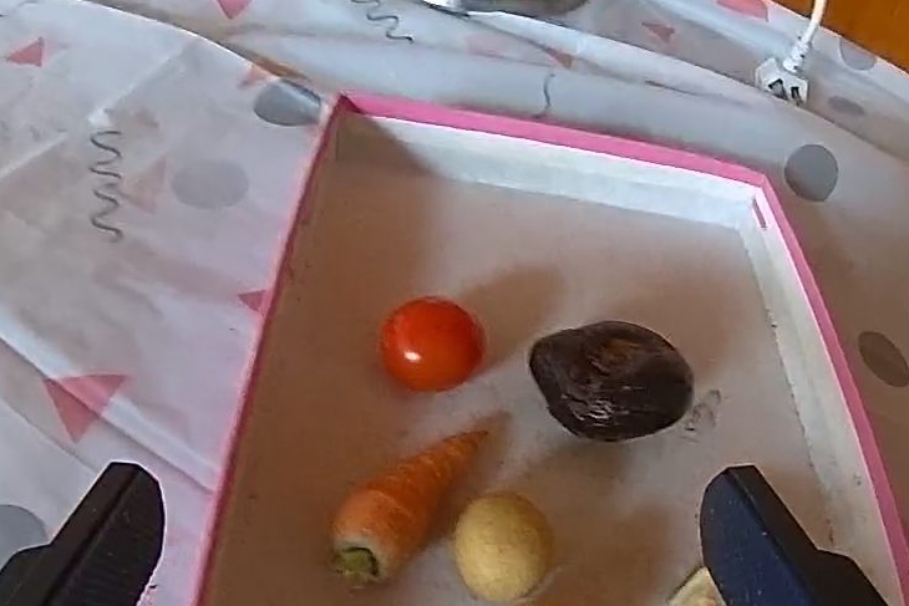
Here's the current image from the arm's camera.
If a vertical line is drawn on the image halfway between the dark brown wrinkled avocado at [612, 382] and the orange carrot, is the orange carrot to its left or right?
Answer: left
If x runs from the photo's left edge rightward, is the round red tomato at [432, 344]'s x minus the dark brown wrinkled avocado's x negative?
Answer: yes
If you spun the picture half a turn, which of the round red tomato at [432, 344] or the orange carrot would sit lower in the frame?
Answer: the round red tomato
